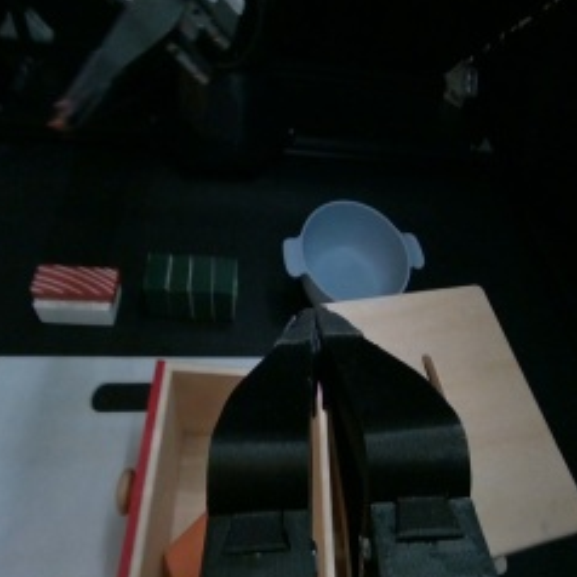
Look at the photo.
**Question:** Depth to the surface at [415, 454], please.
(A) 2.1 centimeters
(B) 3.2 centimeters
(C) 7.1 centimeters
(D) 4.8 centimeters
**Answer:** (C) 7.1 centimeters

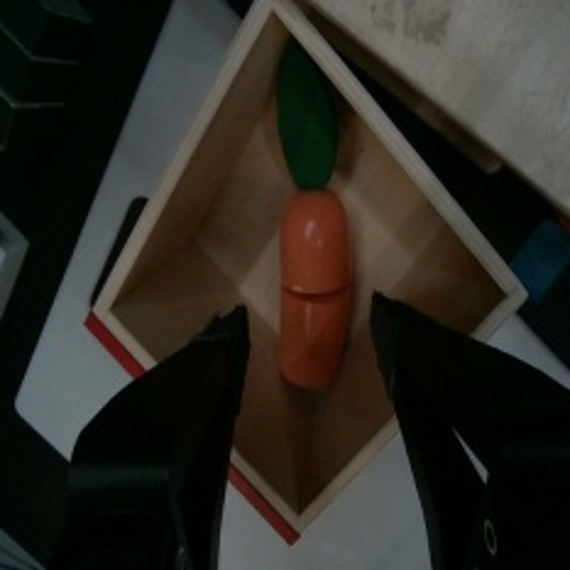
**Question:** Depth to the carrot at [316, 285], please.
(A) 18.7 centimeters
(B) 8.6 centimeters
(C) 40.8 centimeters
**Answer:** (A) 18.7 centimeters

